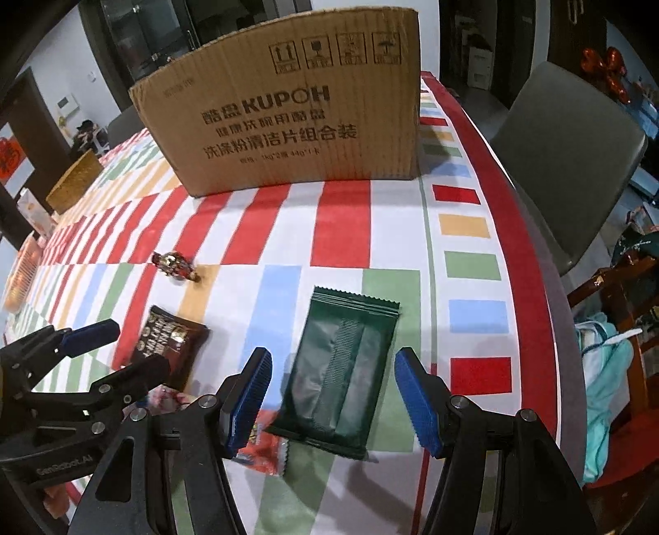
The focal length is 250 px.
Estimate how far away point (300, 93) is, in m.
0.14
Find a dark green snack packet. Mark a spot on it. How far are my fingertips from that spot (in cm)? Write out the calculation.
Where the fingertips would meet: at (335, 353), depth ≈ 12.9 cm
Dark green snack packet: at (333, 389), depth ≈ 12.2 cm
Forward = object depth - fingertip depth = 12.2 - 12.9 = -0.7 cm
Right of the fingertips ≈ -0.1 cm
Down from the fingertips ≈ 1.7 cm
Total distance = √(forward² + right² + down²) = √((-0.7)² + (-0.1)² + 1.7²) = 1.8 cm
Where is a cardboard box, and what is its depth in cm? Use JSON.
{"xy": [312, 95], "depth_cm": 13.9}
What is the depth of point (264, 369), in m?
0.11
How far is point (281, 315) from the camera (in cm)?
15.9
